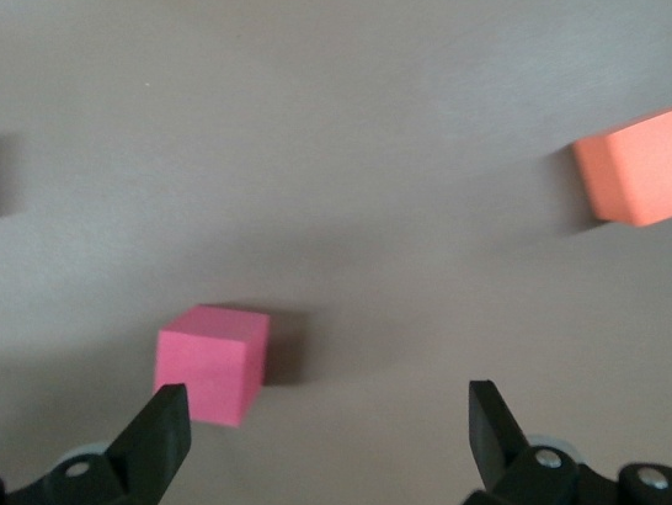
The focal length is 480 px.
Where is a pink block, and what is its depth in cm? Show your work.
Position in the image: (213, 347)
Endpoints: (202, 420), (217, 308)
Size in pixels = √((217 - 202)² + (420 - 308)²) = 113 px
Physical size ≈ 8.0 cm
Depth = focal length × physical size / size in pixels = 480 × 8.0 / 113 = 34.0 cm
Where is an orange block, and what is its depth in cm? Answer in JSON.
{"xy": [670, 163], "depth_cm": 28.0}
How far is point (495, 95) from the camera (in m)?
0.34
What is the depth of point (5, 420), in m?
0.40
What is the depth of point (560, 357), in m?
0.35
